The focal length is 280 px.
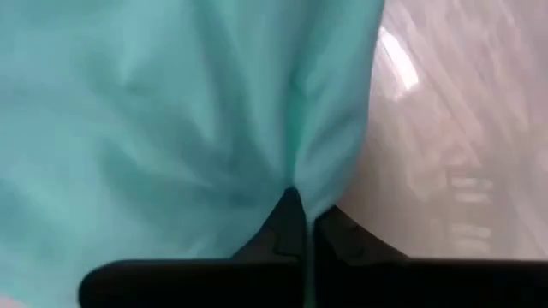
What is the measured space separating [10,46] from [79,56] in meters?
0.039

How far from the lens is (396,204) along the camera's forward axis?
0.119 metres

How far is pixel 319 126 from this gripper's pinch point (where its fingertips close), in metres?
0.032

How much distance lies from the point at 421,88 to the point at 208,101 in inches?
3.56

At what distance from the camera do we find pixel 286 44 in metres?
0.117

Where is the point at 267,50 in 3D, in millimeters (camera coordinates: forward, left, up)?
(118, 4, 45)

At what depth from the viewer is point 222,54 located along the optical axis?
0.124 m

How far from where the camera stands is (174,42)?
0.124m

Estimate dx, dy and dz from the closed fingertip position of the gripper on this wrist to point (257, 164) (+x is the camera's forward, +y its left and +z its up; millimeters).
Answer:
(16, 19, 15)

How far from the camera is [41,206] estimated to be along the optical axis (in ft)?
0.476

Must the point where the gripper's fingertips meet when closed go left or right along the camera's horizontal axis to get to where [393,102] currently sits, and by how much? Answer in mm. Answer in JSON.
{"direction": "right", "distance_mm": 38}

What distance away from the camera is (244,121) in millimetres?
125

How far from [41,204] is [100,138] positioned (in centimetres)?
5.1

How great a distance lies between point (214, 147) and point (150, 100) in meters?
0.038

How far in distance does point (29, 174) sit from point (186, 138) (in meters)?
0.091

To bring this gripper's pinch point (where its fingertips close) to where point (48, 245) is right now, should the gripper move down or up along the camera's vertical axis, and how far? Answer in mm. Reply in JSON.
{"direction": "down", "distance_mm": 29}

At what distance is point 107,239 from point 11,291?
0.238 ft

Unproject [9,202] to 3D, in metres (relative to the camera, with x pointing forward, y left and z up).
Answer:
(0.147, 0.143, -0.025)

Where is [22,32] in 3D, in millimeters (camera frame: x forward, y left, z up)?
(138, 127, 62)

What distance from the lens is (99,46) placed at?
5.19 inches

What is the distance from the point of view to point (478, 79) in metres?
0.106

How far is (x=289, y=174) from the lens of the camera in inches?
4.73
